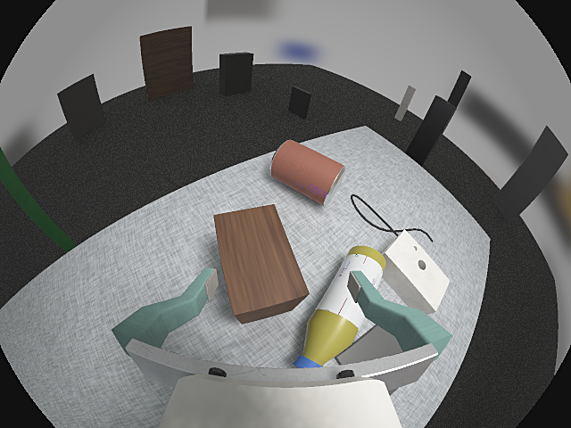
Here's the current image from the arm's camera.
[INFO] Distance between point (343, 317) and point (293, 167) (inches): 9
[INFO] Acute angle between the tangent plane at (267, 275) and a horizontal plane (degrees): 0
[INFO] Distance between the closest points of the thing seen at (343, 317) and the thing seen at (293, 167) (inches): 3
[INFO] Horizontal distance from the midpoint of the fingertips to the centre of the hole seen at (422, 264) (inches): 9
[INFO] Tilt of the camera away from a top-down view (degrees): 38
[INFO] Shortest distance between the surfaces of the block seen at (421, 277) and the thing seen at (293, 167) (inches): 4
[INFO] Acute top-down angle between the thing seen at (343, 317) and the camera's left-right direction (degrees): 56
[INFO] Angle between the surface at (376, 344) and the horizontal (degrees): 0
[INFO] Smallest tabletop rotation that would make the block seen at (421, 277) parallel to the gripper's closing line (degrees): 52
